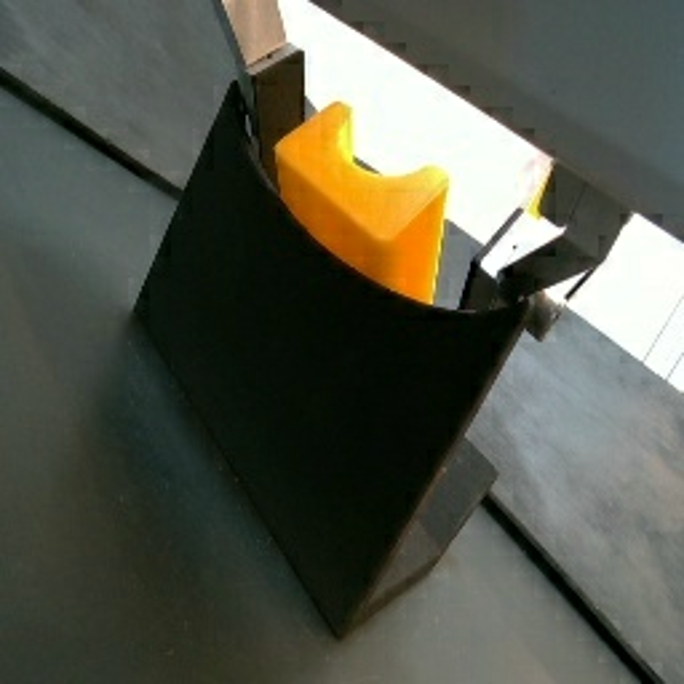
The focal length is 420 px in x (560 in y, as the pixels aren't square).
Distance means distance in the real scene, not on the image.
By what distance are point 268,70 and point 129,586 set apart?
0.12 metres

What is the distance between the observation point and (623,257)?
0.48 metres

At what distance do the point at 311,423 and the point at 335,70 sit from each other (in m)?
0.70

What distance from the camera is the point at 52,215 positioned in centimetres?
17.4

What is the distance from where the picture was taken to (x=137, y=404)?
11.7cm

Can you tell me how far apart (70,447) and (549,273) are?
108mm

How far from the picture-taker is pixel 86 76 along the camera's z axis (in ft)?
1.02

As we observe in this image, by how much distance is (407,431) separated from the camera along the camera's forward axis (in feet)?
0.33

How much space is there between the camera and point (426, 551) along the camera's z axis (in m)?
0.15

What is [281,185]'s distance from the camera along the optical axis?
129 millimetres

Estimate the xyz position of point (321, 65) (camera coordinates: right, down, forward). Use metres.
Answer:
(-0.021, -0.364, 0.723)

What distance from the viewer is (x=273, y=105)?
0.453ft

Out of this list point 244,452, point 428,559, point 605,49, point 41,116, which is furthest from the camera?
point 41,116

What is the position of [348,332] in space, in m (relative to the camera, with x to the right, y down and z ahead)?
(0.004, -0.002, 0.111)

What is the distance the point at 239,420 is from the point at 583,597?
0.25 metres

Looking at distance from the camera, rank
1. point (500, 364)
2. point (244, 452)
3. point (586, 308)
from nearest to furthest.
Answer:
point (500, 364), point (244, 452), point (586, 308)

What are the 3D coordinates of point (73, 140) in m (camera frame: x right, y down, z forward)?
(-0.184, -0.109, 0.293)

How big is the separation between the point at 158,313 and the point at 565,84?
135mm

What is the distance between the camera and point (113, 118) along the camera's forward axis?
1.071 ft

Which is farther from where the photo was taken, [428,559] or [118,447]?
[428,559]

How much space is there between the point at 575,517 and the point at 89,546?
1.009 ft

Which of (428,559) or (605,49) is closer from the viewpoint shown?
(605,49)

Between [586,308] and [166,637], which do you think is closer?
[166,637]
